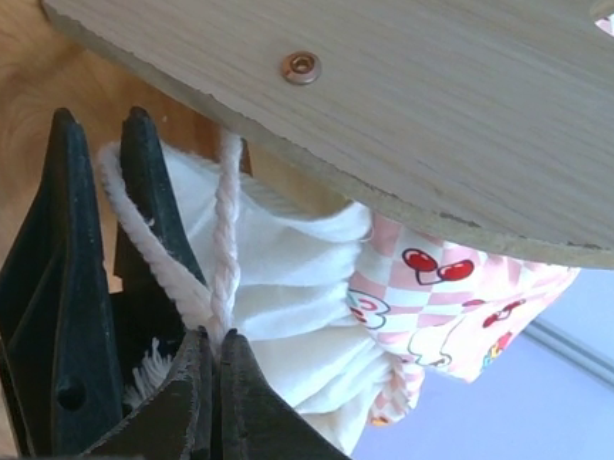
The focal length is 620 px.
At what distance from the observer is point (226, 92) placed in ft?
0.610

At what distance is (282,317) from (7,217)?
0.411 ft

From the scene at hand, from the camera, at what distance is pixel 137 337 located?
19.8cm

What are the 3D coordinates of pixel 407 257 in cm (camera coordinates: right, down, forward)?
(3.5, 1.0, 22.6)

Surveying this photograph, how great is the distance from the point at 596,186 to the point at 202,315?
0.107m

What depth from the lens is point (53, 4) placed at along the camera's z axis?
0.206 meters

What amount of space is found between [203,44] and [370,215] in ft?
0.265

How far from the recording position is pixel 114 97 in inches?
10.73

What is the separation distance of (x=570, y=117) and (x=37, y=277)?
169 mm

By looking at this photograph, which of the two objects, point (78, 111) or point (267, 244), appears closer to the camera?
point (267, 244)

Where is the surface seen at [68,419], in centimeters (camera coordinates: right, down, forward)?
(-6.4, 5.1, 15.6)

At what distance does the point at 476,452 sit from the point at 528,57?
0.850 metres

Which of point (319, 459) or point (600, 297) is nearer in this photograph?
point (319, 459)

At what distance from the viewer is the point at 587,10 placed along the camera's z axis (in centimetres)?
19.7

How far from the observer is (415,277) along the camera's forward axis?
0.233 meters

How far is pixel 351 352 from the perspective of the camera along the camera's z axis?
0.316 m

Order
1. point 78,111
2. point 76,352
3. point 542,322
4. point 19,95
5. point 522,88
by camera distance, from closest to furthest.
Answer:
point 76,352
point 522,88
point 19,95
point 78,111
point 542,322

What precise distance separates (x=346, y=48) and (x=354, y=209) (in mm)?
53

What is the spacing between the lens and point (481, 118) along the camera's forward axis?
0.180m

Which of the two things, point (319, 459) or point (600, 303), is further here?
point (600, 303)

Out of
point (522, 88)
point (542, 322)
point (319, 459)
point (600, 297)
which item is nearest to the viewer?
point (319, 459)

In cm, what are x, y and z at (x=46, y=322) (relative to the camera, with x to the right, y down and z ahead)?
(-8.3, 2.9, 18.4)

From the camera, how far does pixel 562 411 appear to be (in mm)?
972
